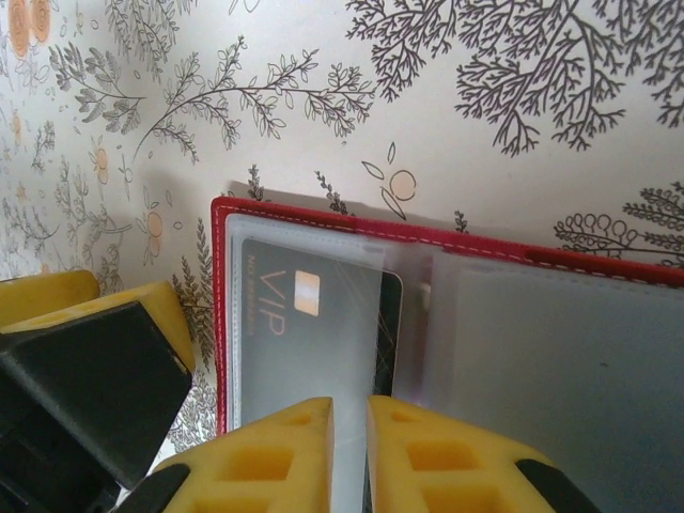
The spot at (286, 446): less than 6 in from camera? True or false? True
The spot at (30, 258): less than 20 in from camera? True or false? True
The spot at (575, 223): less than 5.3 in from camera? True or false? True
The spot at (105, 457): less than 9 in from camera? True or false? True
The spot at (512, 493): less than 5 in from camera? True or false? True
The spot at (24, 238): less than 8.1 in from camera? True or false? False
